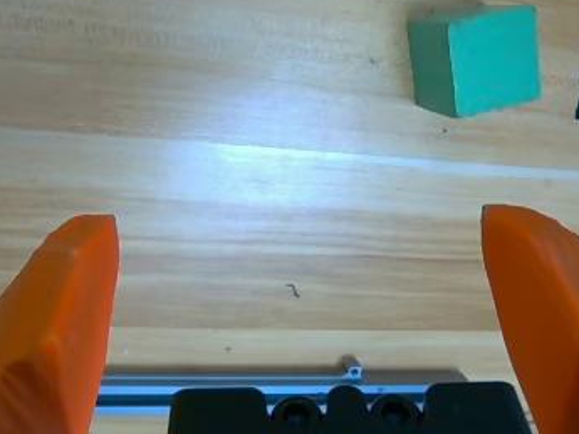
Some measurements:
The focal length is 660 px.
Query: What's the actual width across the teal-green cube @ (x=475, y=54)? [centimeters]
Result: 5.2 cm.
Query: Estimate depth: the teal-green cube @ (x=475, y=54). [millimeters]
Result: 271 mm.
